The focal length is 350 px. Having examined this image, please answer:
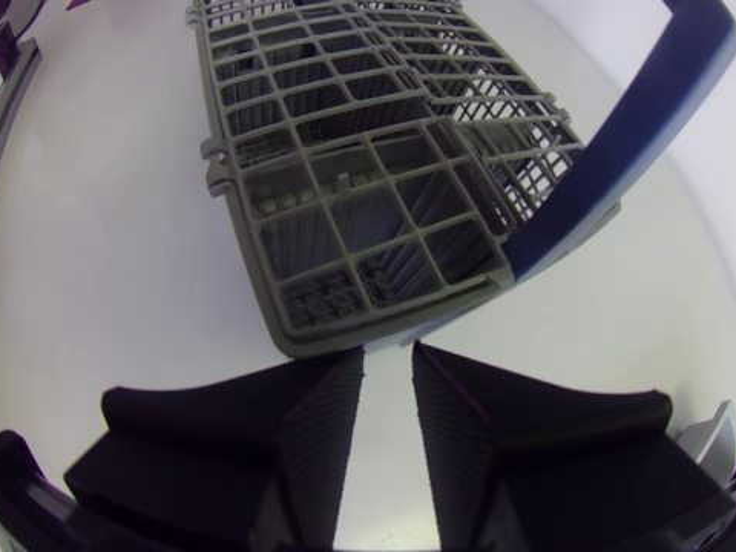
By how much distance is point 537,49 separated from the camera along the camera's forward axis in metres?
0.402

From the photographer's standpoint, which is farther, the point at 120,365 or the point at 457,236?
the point at 120,365

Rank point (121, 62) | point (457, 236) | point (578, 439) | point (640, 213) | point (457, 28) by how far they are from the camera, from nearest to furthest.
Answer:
point (578, 439) < point (457, 236) < point (457, 28) < point (121, 62) < point (640, 213)

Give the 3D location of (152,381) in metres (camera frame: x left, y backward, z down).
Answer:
(0.125, -0.168, 0.062)

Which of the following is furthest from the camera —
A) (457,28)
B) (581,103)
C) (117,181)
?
(581,103)

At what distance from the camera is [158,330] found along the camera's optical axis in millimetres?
179

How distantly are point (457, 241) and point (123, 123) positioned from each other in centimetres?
28.8

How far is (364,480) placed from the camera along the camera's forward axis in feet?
0.565

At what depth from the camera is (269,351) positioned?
18.9 centimetres

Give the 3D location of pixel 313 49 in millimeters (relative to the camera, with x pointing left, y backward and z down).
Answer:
(24, -118, -90)

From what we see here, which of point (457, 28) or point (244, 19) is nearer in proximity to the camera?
point (244, 19)

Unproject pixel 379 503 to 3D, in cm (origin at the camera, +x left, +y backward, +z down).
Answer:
(-0.4, -16.8, 13.0)

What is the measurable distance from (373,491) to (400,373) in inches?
2.87

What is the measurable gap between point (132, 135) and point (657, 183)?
60.9 cm

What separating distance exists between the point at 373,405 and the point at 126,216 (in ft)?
0.668

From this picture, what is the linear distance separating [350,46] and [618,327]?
29.4 cm

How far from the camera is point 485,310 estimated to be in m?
0.224

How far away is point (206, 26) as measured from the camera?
0.114m

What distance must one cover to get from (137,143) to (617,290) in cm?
42.9

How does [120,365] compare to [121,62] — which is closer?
[120,365]

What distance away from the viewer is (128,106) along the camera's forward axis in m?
0.228

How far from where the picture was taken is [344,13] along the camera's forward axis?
13.0cm

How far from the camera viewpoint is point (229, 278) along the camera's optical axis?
0.199 metres
